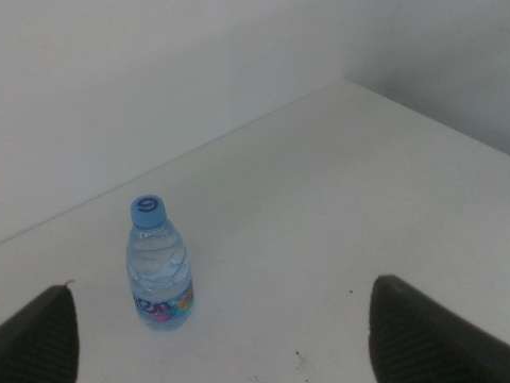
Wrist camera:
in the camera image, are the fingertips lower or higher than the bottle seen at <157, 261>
lower
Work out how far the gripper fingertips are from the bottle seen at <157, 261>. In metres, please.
0.343 m
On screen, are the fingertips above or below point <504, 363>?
above
